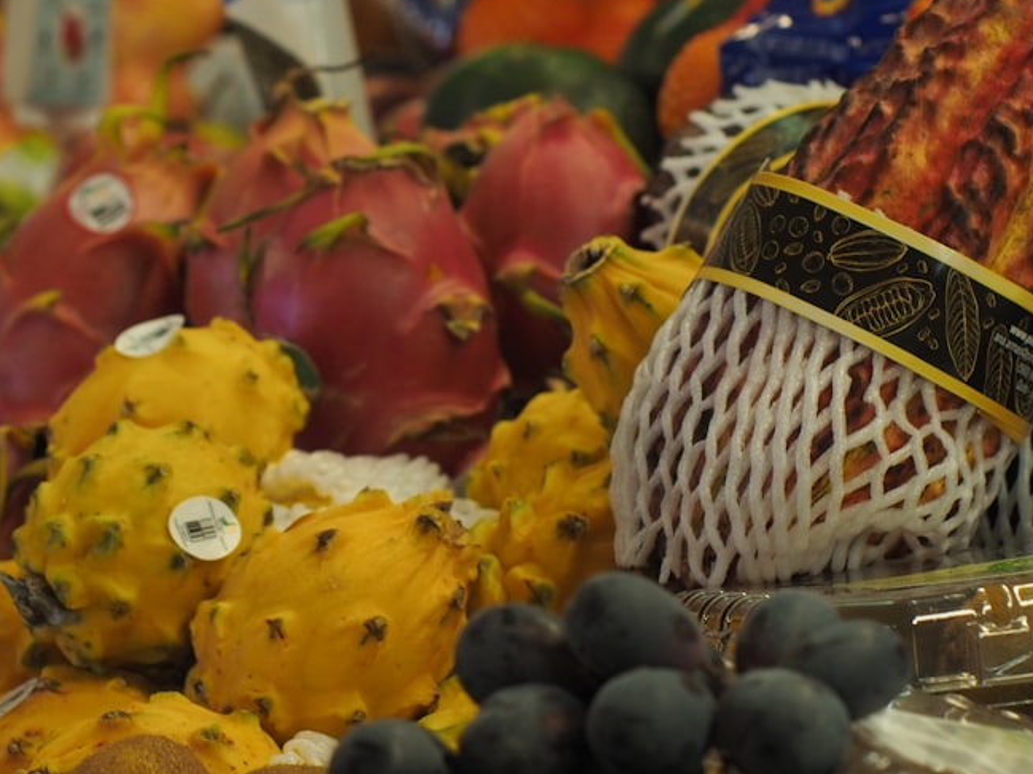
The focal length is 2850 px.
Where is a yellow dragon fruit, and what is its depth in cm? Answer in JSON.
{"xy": [339, 617], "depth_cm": 73.9}
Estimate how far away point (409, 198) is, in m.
0.86
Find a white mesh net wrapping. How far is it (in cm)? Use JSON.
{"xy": [790, 449], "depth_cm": 72.5}
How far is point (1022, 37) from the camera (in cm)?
73.5
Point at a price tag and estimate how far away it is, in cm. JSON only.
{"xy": [56, 19], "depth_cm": 129.0}
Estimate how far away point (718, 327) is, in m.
0.74
